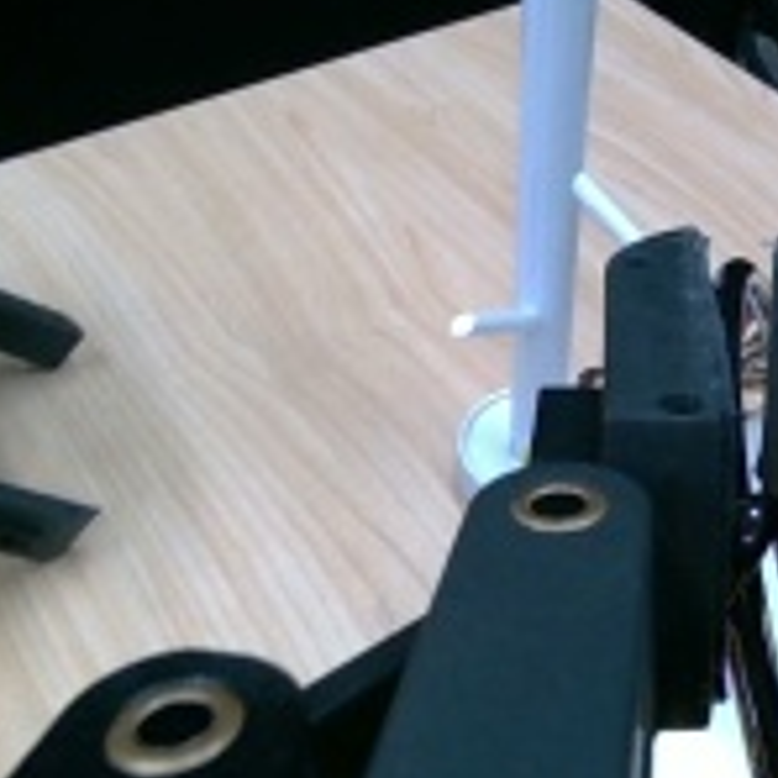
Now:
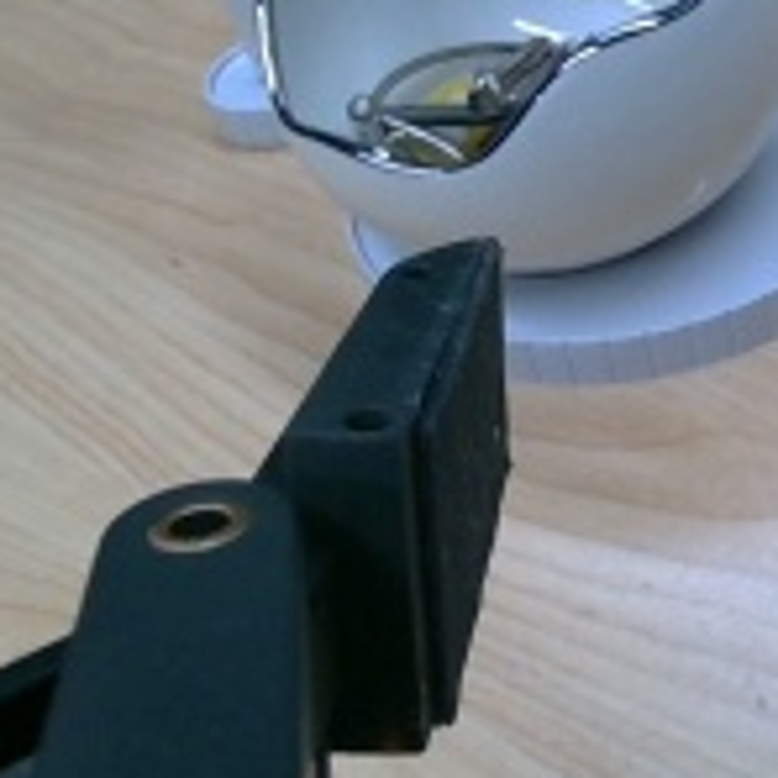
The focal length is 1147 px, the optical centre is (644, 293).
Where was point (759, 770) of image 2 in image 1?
out of view
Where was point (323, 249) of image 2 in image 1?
hidden
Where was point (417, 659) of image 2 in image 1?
on the gripper
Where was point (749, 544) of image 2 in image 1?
out of view
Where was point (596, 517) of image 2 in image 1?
out of view
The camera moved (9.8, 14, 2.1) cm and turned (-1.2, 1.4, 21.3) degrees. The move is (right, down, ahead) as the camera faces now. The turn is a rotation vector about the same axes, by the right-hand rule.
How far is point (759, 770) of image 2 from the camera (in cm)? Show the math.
In image 1: out of view, so can't triangulate
Depth ≈ 21.1 cm
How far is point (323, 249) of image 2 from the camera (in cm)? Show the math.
In image 1: hidden, so can't triangulate
Depth ≈ 34.6 cm
